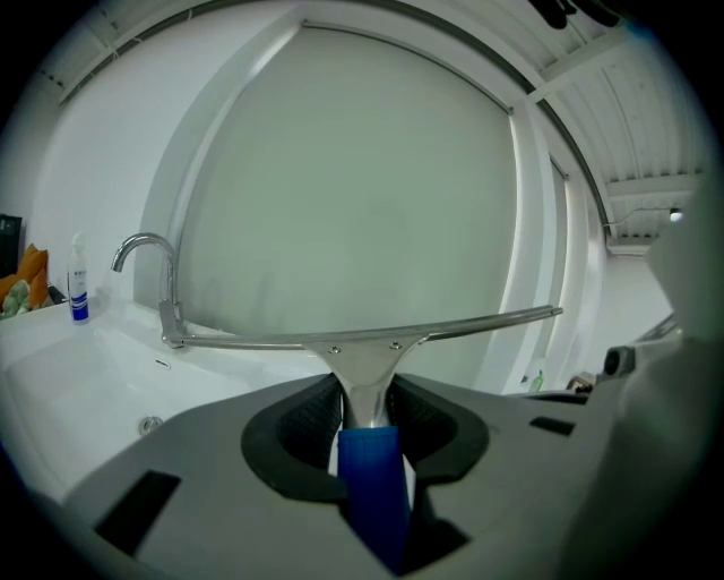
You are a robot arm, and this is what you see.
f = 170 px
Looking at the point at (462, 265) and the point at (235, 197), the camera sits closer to the point at (235, 197).
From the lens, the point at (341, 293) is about 24.3 inches away.
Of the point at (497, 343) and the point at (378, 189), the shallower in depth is the point at (378, 189).
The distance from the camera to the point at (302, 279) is 22.9 inches.
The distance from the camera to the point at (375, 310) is 25.8 inches.
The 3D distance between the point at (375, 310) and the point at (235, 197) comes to 26.6 inches.
